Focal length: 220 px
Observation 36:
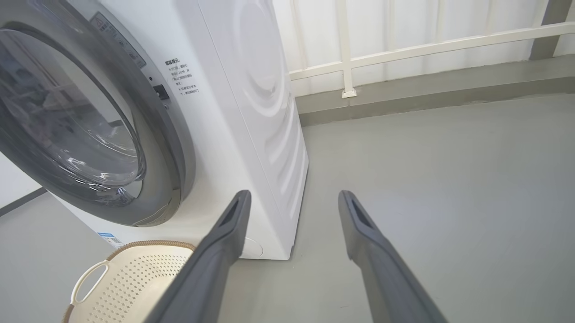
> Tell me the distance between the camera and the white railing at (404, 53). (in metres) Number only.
0.876
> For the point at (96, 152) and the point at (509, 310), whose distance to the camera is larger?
point at (96, 152)
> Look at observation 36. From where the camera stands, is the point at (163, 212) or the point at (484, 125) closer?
point at (163, 212)
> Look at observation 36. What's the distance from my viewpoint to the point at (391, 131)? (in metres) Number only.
0.832
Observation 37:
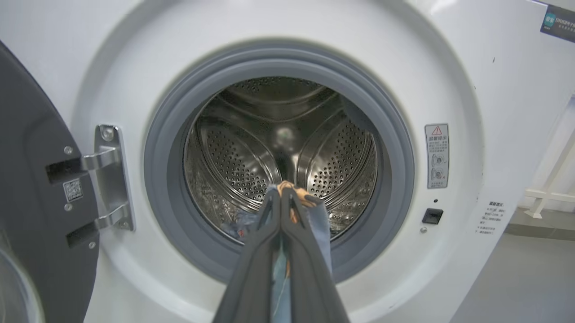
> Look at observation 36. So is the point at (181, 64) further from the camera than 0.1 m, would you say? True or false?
True
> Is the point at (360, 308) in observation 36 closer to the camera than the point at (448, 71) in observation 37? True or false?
False
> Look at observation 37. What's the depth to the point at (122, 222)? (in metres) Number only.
0.241
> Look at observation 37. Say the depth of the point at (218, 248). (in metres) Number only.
0.314
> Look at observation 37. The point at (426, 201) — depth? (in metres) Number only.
0.252
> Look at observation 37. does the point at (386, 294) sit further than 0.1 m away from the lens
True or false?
True
